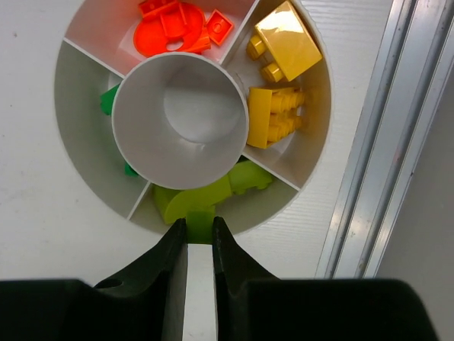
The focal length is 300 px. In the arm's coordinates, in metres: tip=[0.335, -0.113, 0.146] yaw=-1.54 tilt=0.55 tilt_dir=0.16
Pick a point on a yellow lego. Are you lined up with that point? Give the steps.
Yellow lego: pixel (282, 34)
Going straight down, the gripper lands at: (201, 224)
Gap right in the image ≈ 0.038 m
Gap up in the image ≈ 0.087 m
Image right, in the arm's axes = (cos(yaw), sin(yaw)) = (cos(-1.54), sin(-1.54)) = (0.031, -1.000)
Image up, in the arm's axes = (-sin(yaw), cos(yaw)) = (1.000, 0.031)
Move = gap right · image right + gap up · image up = 0.038 · (0.031, -1.000) + 0.087 · (1.000, 0.031) = (0.088, -0.035) m
New position = tip + move = (0.335, -0.113) + (0.088, -0.035) = (0.423, -0.148) m
Distance to move = √(0.088² + (-0.035)²) = 0.095 m
Lined up (within 0.02 m)? 0.095 ≥ 0.02, so no
